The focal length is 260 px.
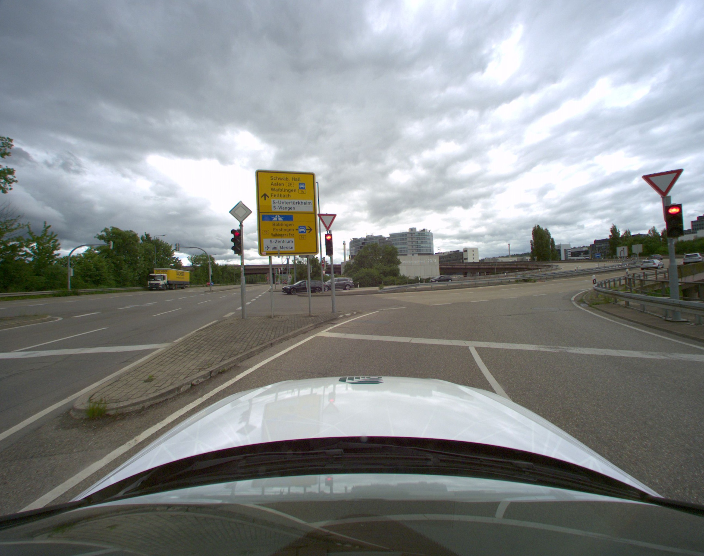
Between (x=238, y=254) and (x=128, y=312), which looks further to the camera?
(x=128, y=312)

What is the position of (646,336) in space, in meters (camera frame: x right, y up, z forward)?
(6.84, -1.40, 6.23)

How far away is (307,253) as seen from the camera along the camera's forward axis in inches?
407

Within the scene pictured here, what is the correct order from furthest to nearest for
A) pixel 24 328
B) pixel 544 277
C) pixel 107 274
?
pixel 107 274 → pixel 544 277 → pixel 24 328

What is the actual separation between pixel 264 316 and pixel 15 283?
108 ft

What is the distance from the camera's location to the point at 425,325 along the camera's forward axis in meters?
7.96

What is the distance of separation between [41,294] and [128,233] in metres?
19.7

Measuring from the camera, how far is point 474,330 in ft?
23.9

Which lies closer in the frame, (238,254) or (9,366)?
(9,366)

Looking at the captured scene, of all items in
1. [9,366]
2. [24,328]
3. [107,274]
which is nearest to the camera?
[9,366]

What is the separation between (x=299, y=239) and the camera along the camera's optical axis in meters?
10.3

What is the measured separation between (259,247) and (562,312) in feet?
38.8

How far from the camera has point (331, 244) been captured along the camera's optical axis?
11063 millimetres

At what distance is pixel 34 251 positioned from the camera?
29.5m

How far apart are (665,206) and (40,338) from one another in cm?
1779

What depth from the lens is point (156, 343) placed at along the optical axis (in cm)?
641

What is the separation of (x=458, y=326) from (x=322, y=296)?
55.0ft

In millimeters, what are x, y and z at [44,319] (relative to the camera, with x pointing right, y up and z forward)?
(-12400, -1671, 10460)

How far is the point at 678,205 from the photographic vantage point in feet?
23.7

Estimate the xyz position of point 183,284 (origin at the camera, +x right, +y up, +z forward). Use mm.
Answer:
(-38581, -1849, 58479)

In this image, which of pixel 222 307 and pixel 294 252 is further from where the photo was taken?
pixel 222 307

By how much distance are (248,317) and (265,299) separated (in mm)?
11886

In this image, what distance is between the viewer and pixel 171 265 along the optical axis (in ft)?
212
